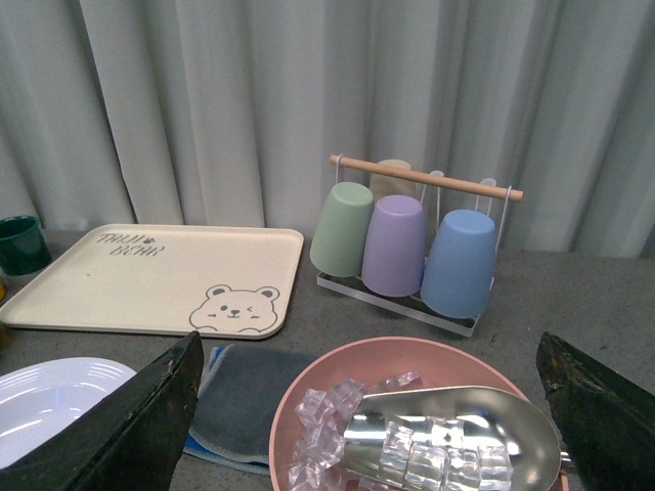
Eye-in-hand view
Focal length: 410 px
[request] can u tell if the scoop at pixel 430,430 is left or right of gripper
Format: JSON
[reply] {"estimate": "right"}
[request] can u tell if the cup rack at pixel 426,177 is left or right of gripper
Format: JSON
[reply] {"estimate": "right"}
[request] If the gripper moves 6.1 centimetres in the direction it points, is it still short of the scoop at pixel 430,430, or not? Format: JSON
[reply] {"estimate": true}
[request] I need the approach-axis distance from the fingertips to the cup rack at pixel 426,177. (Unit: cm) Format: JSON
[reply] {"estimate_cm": 40.3}
